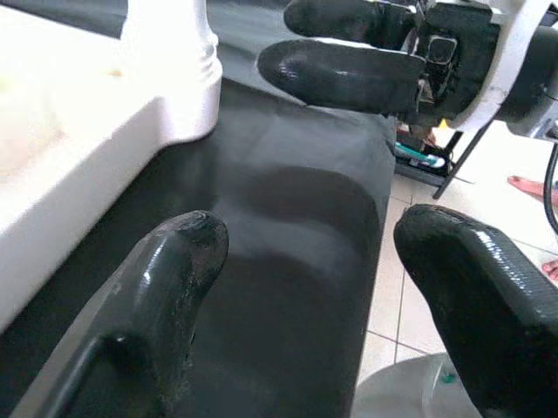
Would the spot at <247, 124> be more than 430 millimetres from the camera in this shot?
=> No
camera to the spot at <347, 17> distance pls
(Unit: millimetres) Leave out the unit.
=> 201
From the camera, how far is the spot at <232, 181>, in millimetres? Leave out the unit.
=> 227
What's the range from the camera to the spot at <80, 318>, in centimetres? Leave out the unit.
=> 6.0
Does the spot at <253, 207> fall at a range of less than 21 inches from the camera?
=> Yes
